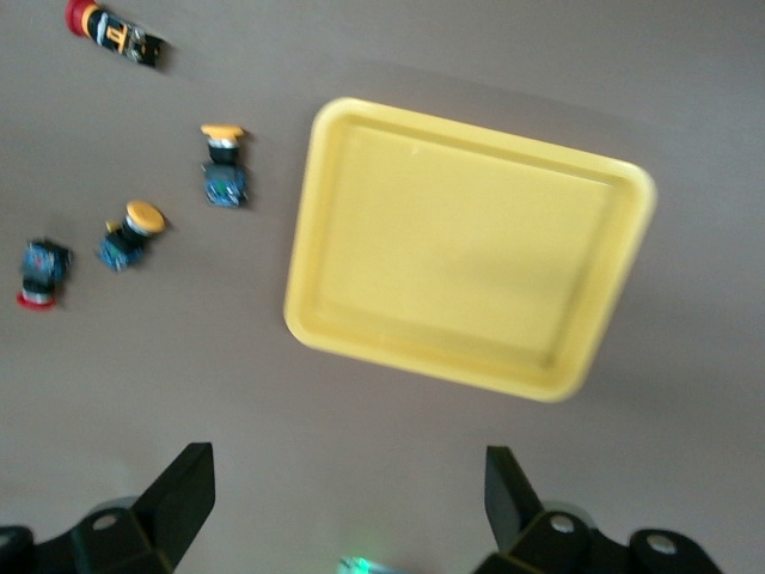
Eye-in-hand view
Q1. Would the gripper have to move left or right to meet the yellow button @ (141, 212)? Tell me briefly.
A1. left

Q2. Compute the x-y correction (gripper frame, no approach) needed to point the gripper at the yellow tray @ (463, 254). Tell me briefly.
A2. It's 9.8 cm right and 5.8 cm up.

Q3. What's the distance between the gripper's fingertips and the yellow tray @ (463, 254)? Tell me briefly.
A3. 36.2 cm away.

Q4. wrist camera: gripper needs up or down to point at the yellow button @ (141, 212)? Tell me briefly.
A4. Up from the camera's view.

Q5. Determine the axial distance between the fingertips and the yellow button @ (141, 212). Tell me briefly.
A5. About 35.1 cm, forward only.

